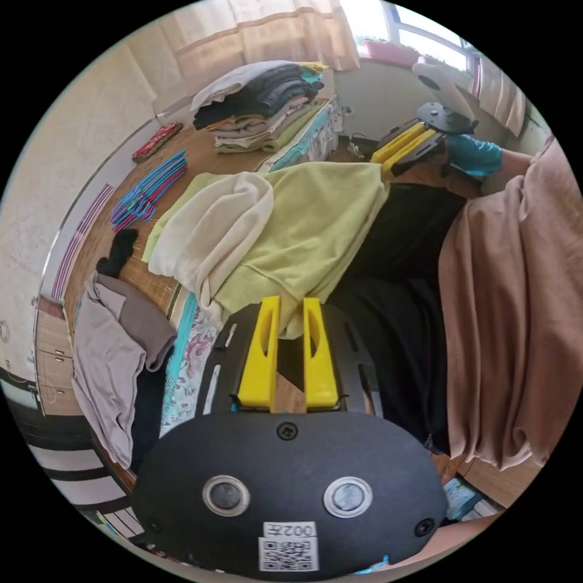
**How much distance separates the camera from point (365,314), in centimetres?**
18.1 cm, roughly.

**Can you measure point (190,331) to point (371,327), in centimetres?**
~37.2 cm

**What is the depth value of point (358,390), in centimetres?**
Maybe 6.3 cm.

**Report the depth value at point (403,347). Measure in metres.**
Roughly 0.152 m from the viewpoint.

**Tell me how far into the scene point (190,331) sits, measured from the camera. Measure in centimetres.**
Depth: 35.0 cm.

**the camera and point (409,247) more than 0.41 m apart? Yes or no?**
no

